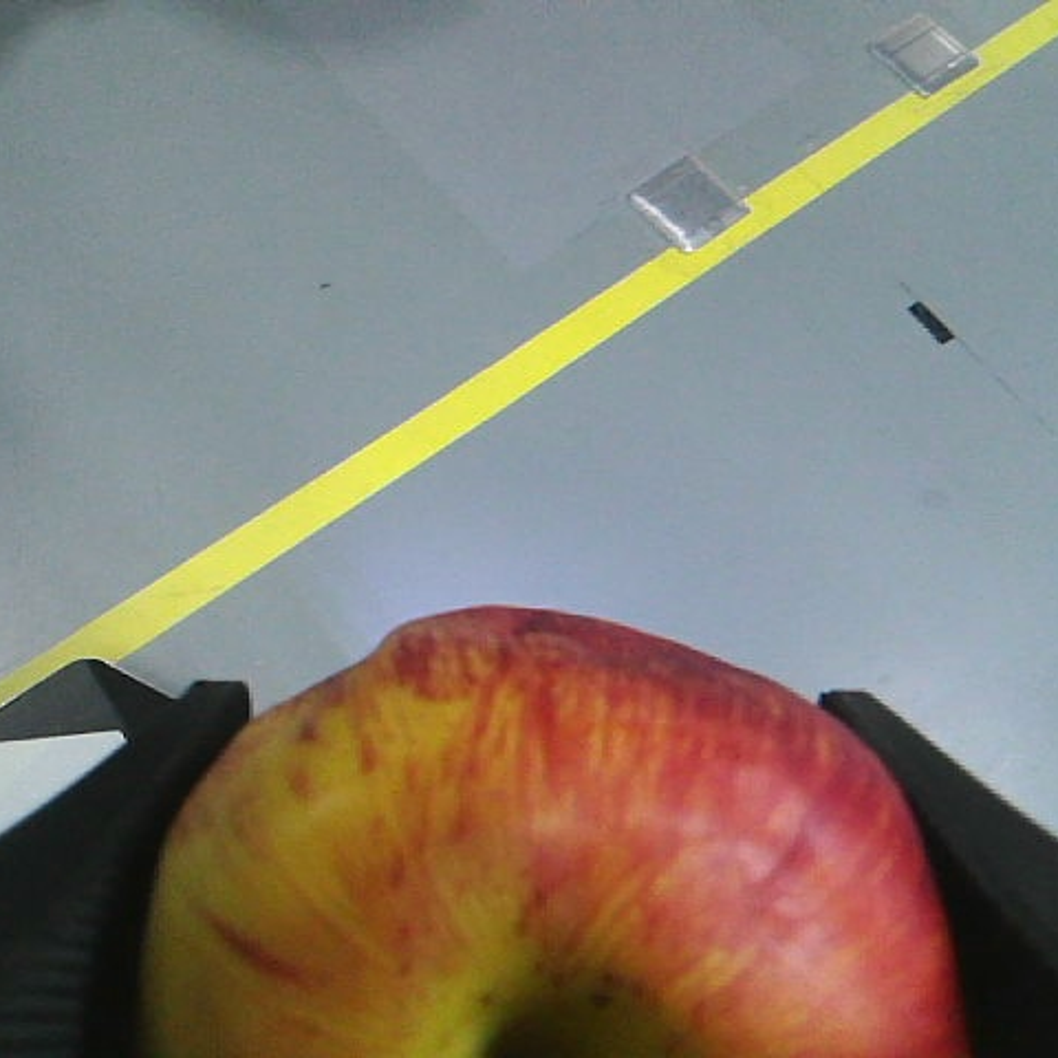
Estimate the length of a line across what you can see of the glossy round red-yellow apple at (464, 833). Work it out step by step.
Physical size ≈ 6.3 cm
Edge pixels: (170, 833), (918, 833)
Size in pixels = 918 − 170 = 748 px
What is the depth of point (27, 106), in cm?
140.4
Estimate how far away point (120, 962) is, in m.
0.09
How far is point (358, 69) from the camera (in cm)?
146.4
